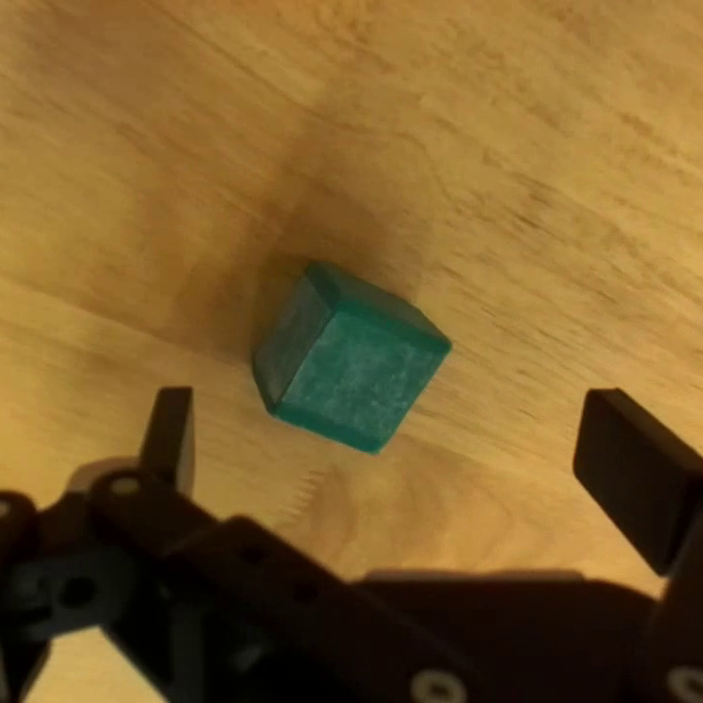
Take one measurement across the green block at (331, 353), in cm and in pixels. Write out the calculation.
Physical span: about 3.8 cm
Endpoints: (278, 320), (412, 403)
Span in pixels = sqrt((412 - 278)^2 + (403 - 320)^2) = 158 px
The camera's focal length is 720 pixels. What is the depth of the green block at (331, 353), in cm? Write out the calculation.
Depth = focal length * physical span / span in pixels = 720 * 3.8 / 158 = 17.3 cm
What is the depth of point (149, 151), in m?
0.156
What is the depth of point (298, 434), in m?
0.198
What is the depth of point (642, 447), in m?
0.136
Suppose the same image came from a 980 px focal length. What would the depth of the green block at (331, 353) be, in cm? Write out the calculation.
Depth = focal length * physical span / span in pixels = 980 * 3.8 / 158 = 23.6 cm
